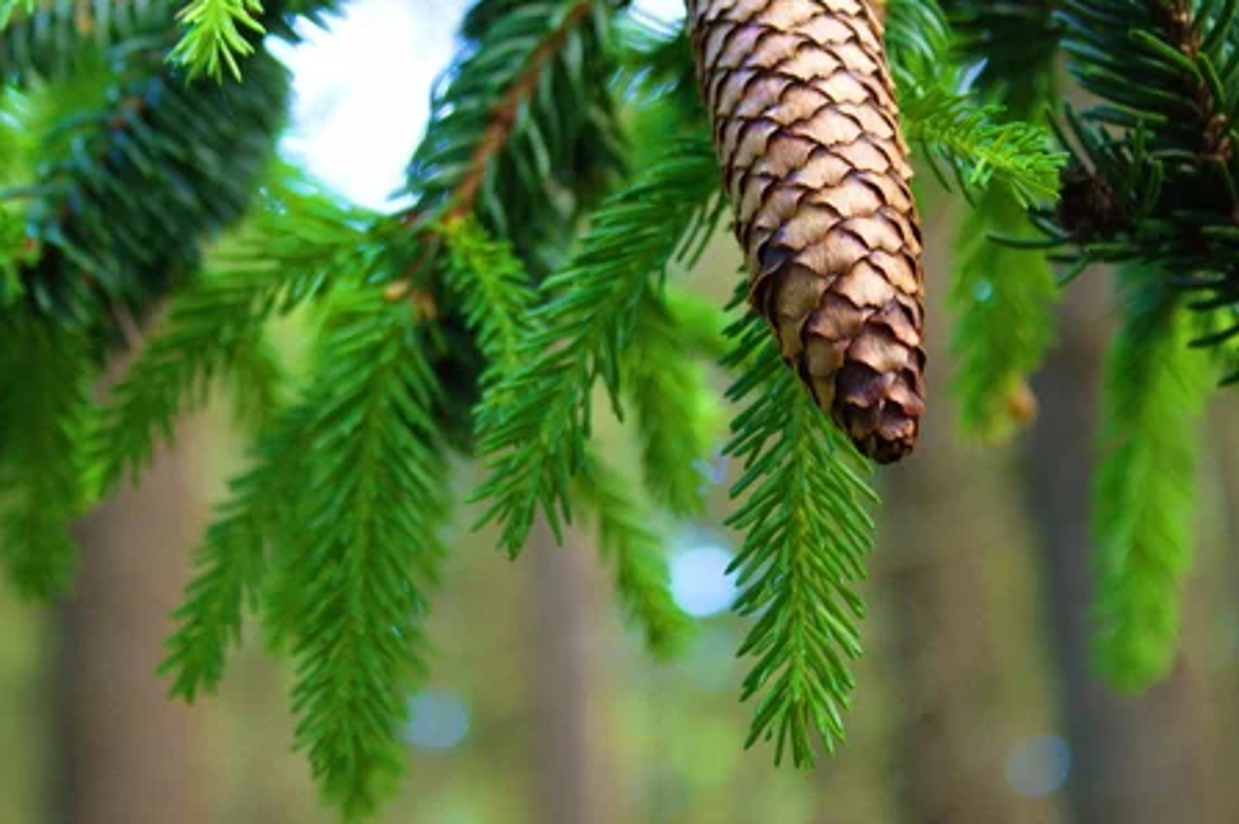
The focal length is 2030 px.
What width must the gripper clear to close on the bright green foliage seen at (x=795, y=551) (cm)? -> 2.6 centimetres
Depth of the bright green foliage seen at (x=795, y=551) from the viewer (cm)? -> 39.6 centimetres
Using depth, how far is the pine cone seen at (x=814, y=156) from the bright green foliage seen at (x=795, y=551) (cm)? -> 7.7 centimetres
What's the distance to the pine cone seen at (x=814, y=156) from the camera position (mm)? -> 384 millimetres
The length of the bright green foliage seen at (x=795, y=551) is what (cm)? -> 8.7 centimetres
